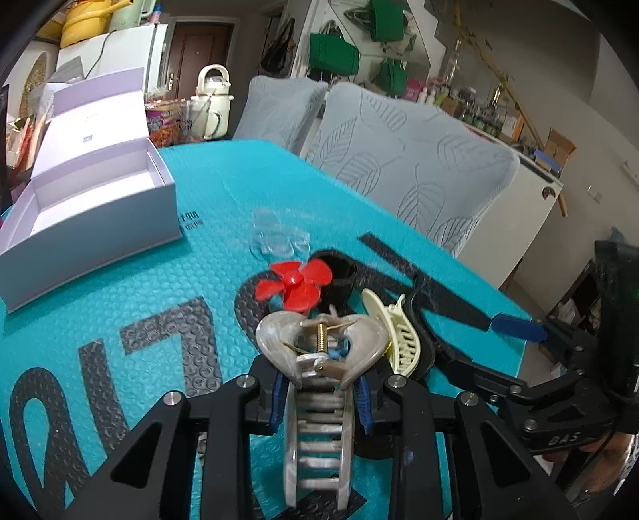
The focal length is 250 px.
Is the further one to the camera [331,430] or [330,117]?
[330,117]

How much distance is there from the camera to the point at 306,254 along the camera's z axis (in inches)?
9.04

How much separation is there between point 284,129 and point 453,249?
61.1cm

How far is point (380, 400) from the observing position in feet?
0.244

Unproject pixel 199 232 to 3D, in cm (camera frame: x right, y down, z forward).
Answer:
(-11.7, -3.8, 22.1)

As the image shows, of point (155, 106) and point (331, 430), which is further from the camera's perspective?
point (155, 106)

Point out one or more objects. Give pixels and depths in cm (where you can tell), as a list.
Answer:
- open white box (92, 216)
- red propeller (297, 285): 16.2 cm
- black ring (339, 276)

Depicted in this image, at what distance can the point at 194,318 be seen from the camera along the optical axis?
0.501 ft

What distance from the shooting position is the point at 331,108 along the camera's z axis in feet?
1.580

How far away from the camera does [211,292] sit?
17.4cm

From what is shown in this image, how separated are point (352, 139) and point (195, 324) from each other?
0.483m

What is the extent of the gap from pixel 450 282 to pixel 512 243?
129.3 centimetres

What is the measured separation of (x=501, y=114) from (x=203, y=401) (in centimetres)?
191.2

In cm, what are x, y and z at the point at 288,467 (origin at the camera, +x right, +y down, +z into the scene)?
(-1.1, 7.6, 7.3)

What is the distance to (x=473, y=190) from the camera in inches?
13.64

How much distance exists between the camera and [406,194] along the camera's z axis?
1.389 ft

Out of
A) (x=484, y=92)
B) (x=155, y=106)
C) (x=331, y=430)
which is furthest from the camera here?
(x=484, y=92)

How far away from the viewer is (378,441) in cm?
11.6
